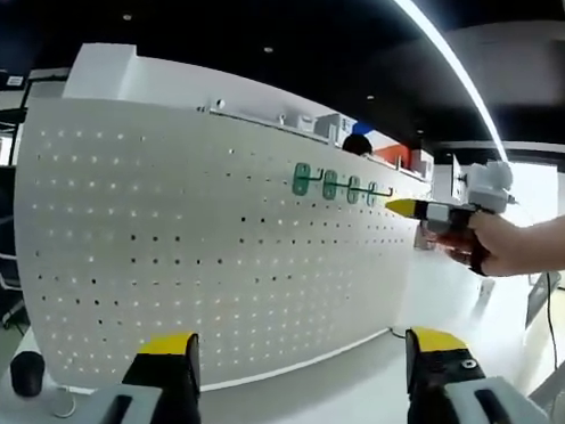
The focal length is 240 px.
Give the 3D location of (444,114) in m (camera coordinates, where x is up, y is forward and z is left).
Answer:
(1.632, 3.042, -2.599)

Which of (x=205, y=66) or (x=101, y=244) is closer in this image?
(x=101, y=244)

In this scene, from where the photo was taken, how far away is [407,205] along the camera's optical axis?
1.037 ft

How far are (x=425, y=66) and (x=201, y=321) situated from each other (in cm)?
325.5

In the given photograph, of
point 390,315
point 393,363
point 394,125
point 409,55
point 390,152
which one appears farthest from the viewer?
point 390,152

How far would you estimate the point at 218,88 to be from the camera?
8.471 ft

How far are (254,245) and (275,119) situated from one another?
9.816 feet

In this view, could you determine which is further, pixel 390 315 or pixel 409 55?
pixel 409 55

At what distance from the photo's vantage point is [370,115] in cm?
349.1

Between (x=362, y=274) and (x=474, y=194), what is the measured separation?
244 mm

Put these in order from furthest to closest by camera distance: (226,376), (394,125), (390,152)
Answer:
(390,152)
(394,125)
(226,376)

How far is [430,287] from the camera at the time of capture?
84.5 centimetres

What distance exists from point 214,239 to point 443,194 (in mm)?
5371

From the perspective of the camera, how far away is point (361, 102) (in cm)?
317.7

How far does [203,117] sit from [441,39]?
2.258m

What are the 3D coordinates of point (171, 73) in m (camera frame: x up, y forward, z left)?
(1.618, 2.270, 1.324)

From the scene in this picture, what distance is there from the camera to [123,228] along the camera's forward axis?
0.706ft

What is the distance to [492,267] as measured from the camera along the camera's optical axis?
0.228 meters

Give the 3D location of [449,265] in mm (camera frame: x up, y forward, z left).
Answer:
(-349, 1308, -1114)

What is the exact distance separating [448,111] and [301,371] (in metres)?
4.117

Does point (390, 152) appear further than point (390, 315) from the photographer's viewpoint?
Yes

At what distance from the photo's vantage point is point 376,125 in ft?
12.369

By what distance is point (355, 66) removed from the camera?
2.446 m
